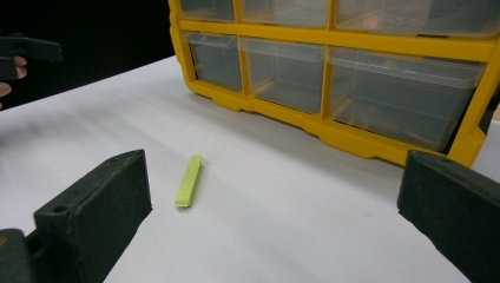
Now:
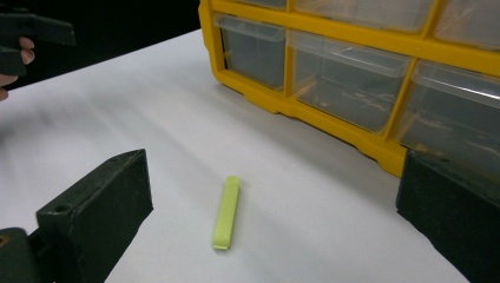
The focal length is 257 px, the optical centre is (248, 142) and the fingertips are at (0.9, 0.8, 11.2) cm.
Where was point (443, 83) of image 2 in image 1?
[347, 60]
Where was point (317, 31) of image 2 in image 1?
[259, 35]
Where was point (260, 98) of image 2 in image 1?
[225, 99]
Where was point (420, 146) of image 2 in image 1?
[352, 121]
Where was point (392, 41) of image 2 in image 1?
[309, 35]
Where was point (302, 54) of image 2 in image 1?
[252, 55]
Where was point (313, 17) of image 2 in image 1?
[254, 24]
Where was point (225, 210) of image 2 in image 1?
[187, 178]
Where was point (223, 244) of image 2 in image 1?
[184, 203]
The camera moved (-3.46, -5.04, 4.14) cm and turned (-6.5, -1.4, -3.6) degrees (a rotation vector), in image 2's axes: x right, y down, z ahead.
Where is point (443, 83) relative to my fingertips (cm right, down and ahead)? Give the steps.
Same point in image 1: (347, 60)
Lens distortion: small
Without the rotation = (347, 60) rotated by (6.5, 1.4, 3.6) degrees = (365, 33)
Shift in x = 365 − 443 = -78 px
Pixels from centre = 365 − 248 = 117 px
Depth = (focal length × move right − pixels from centre × move ahead) / shift = (257 × (-3.46) − 117 × 4.14) / (-78) = (-889.22 − 484.38) / (-78) = -1373.6 / (-78) = 17.6 cm
Right of the camera ≈ 13.5 cm
Down from the camera ≈ -4.1 cm
Offset = (right, down, depth) − fingertips = (13.5, -4.1, 17.6) − (0.9, 0.8, 11.2) = (12.6, -4.9, 6.4) cm
Between the fingers? no
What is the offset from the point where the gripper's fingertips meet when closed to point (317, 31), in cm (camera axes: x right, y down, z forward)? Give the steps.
Same point in image 1: (259, 35)
Lens distortion: small
Without the rotation = (259, 35) rotated by (6.5, 1.4, 3.6) degrees = (274, 0)
Shift in x = 274 − 317 = -43 px
Pixels from centre = 274 − 248 = 26 px
Depth = (focal length × move right − pixels from centre × move ahead) / shift = (257 × (-3.46) − 26 × 4.14) / (-43) = (-889.22 − 107.64) / (-43) = -996.86 / (-43) = 23.2 cm
Right of the camera = (x − centre x) × depth / focal length = (317 − 248) × 23.2 / 257 = 6.2 cm
Down from the camera = (y − centre y) × depth / focal length = (31 − 142) × 23.2 / 257 = -10.0 cm
Offset = (right, down, depth) − fingertips = (6.2, -10.0, 23.2) − (0.9, 0.8, 11.2) = (5.3, -10.8, 12.0) cm
Between the fingers? no
